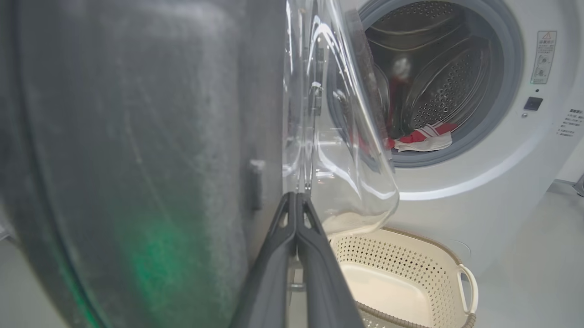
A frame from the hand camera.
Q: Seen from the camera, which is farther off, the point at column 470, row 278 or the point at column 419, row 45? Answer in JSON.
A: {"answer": "point at column 419, row 45"}
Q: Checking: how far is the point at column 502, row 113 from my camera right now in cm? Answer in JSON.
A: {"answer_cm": 37.0}
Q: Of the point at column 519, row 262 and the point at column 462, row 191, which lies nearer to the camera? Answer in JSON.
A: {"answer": "point at column 462, row 191"}
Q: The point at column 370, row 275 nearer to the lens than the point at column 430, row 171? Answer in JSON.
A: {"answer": false}
